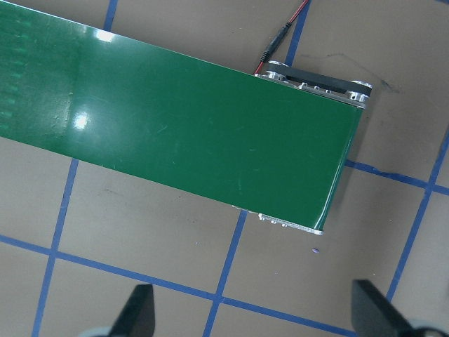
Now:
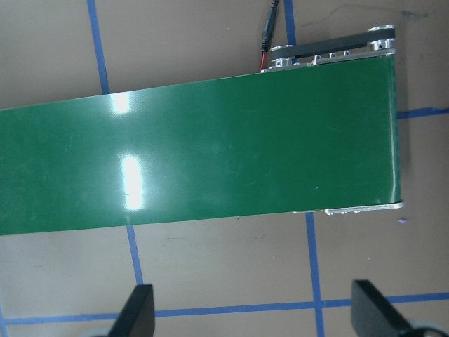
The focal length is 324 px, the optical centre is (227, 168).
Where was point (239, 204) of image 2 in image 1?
[188, 180]
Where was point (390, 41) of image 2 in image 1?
[364, 97]
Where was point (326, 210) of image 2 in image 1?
[260, 214]
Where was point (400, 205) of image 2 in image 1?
[320, 233]
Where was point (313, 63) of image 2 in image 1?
[299, 88]
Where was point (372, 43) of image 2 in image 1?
[350, 93]
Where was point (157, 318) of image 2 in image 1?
[63, 261]
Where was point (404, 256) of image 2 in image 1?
[305, 281]
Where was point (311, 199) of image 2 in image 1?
[251, 200]
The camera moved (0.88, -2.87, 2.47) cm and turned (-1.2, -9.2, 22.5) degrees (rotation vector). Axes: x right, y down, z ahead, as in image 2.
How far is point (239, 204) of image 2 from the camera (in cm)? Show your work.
In image 1: (188, 180)
Lens distortion: small
Without the rotation = (188, 180) rotated by (1.2, 9.2, -22.5) degrees = (245, 177)
Parallax in y = 177 − 204 = -27 px
Pixels from centre = 177 − 168 = 9 px
Depth = (focal length × move down − pixels from centre × move ahead) / parallax = (324 × (-2.87) − 9 × 2.47) / (-27) = (-929.88 − 22.23) / (-27) = -952.11 / (-27) = 35.3 cm
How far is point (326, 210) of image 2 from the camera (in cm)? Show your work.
In image 1: (260, 214)
Lens distortion: small
Without the rotation = (260, 214) rotated by (1.2, 9.2, -22.5) degrees = (327, 182)
Parallax in y = 182 − 210 = -28 px
Pixels from centre = 182 − 168 = 14 px
Depth = (focal length × move down − pixels from centre × move ahead) / parallax = (324 × (-2.87) − 14 × 2.47) / (-28) = (-929.88 − 34.58) / (-28) = -964.46 / (-28) = 34.4 cm
